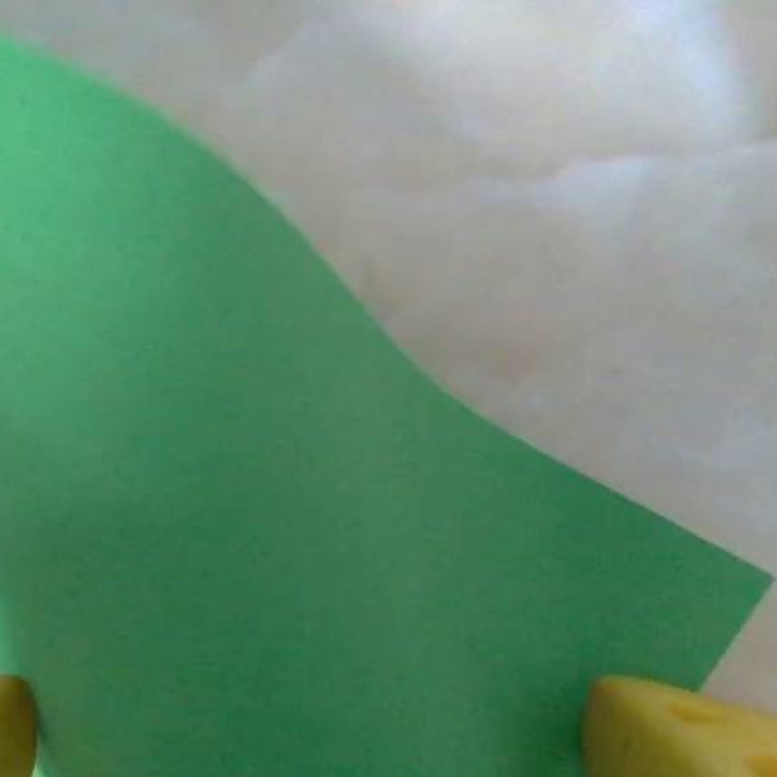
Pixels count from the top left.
You point straight at the green paper sheet seen at 69,427 after moving 3.5 cm left and 2.9 cm up.
The gripper's remaining advance to be level with the green paper sheet seen at 69,427 is 2.7 cm.
